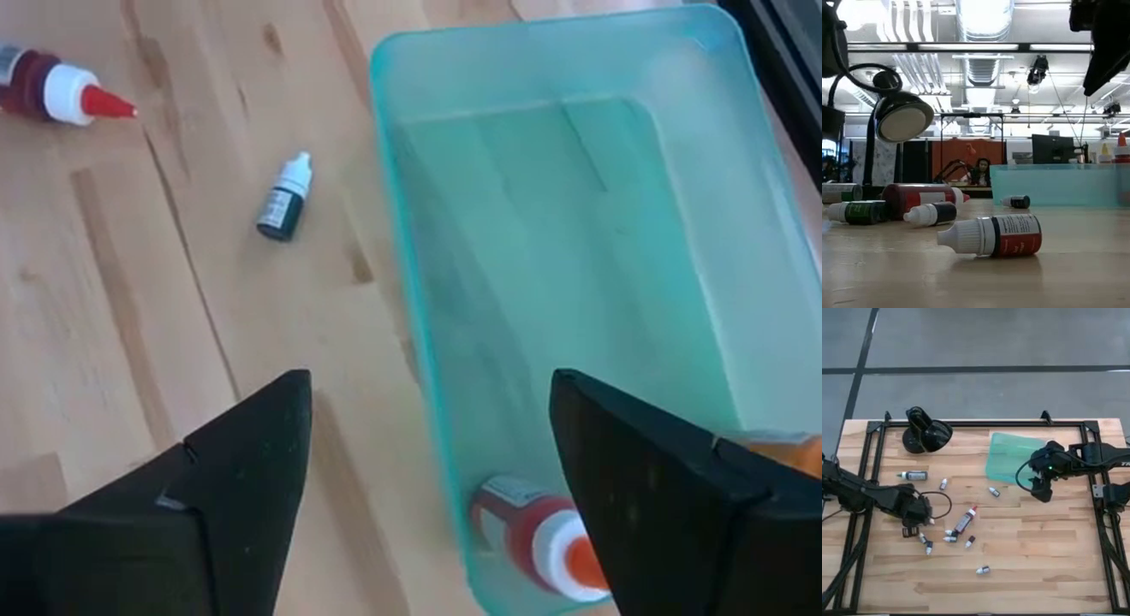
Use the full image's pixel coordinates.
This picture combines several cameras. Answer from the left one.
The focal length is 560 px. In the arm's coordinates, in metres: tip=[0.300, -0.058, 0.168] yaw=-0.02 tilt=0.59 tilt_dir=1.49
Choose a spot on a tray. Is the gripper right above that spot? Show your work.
Tray: pixel (600, 257)
Going straight down, the gripper lands at: (399, 422)
Offset right in the image ≈ 0.115 m
Offset up in the image ≈ 0.092 m
Image right, in the arm's axes = (cos(yaw), sin(yaw)) = (cos(-0.02), sin(-0.02)) = (1.000, -0.020)
Image up, in the arm's axes = (-sin(yaw), cos(yaw)) = (0.020, 1.000)
Move = offset right × image right + offset up × image up = 0.115 × (1.000, -0.020) + 0.092 × (0.020, 1.000) = (0.117, 0.090) m
Goal = tip + move = (0.300, -0.058) + (0.117, 0.090) = (0.417, 0.032) m
Distance to move = √(0.117² + 0.090²) = 0.148 m
Lined up (within 0.02 m)? 0.148 ≥ 0.02, so no
